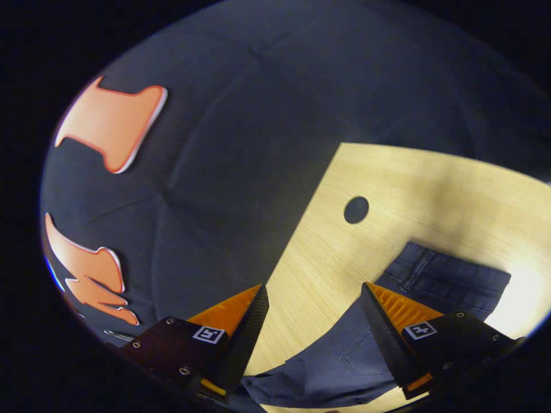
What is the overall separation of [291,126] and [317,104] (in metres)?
0.08

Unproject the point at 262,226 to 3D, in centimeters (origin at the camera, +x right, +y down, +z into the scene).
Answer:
(-2.7, 4.6, 36.9)

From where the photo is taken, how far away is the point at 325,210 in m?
0.38

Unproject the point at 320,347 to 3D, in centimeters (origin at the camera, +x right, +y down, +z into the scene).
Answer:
(6.3, 28.5, 22.6)

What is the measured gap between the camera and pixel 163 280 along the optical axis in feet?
0.98

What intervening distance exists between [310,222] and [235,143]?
0.819ft

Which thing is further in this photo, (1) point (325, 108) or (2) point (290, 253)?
(2) point (290, 253)

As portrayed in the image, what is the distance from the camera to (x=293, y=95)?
0.28 meters

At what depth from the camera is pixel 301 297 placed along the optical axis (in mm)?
334

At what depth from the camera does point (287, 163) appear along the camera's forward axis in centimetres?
34.0

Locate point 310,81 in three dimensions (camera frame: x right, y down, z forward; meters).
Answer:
(0.053, -0.275, 0.273)

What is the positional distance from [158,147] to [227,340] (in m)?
0.28

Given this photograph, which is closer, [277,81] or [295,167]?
[277,81]

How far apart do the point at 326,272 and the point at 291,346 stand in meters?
0.22

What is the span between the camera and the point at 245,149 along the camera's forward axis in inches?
11.44

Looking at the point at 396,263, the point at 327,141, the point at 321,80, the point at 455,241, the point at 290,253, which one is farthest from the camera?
the point at 290,253

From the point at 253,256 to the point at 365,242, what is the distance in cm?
23.8

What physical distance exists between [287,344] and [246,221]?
1.085 feet

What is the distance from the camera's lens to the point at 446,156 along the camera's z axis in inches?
6.76

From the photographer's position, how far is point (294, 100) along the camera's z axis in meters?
0.28

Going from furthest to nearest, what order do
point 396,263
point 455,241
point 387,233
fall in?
point 387,233, point 396,263, point 455,241

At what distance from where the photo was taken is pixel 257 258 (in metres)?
0.39

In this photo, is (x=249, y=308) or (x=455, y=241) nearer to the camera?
(x=249, y=308)
